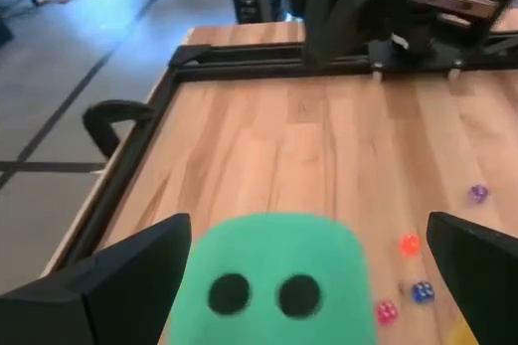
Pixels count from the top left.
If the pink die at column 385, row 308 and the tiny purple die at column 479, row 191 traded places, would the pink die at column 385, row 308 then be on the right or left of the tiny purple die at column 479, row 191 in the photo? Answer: right
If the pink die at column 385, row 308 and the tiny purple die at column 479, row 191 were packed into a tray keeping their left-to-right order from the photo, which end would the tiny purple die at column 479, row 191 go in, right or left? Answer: right
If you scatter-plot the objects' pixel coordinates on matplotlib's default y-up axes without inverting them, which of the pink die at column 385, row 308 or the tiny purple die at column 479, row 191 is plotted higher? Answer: the pink die
